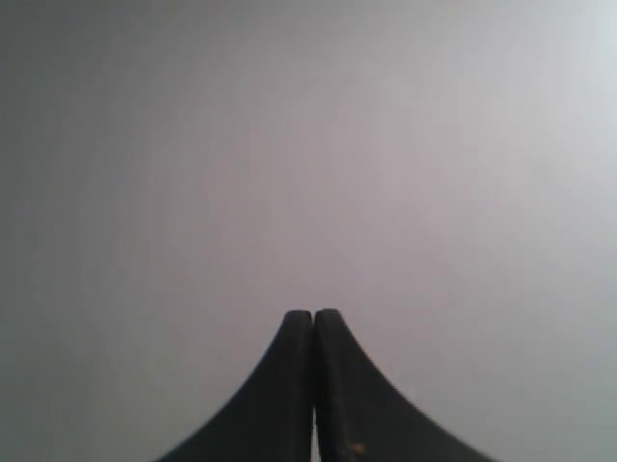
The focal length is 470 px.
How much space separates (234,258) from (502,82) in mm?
427

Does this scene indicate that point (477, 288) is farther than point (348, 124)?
No

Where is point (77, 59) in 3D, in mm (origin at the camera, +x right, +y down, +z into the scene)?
(-326, -220, 683)

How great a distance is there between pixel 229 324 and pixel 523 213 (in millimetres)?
402

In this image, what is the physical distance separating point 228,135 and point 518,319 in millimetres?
443

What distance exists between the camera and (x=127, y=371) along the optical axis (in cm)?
61.3

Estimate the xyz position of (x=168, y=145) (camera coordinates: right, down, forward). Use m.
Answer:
(-0.191, -0.093, 0.654)

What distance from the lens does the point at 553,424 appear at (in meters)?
0.57

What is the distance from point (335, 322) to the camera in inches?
4.23

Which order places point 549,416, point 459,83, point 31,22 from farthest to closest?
point 31,22 → point 459,83 → point 549,416

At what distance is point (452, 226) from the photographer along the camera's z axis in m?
0.61

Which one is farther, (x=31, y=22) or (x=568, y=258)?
(x=31, y=22)

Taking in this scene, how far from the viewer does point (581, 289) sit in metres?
0.59

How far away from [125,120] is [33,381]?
0.36 metres

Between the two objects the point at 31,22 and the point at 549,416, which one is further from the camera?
the point at 31,22

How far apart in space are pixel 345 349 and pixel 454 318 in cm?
54.0

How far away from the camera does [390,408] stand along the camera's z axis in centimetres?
7.4

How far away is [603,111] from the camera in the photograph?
624mm

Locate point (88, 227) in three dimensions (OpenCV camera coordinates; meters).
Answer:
(-0.294, 0.019, 0.644)

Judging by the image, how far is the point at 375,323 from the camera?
23.61 inches

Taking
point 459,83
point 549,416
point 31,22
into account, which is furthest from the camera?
point 31,22

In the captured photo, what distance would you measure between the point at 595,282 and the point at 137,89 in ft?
2.14

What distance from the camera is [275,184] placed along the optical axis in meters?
0.64
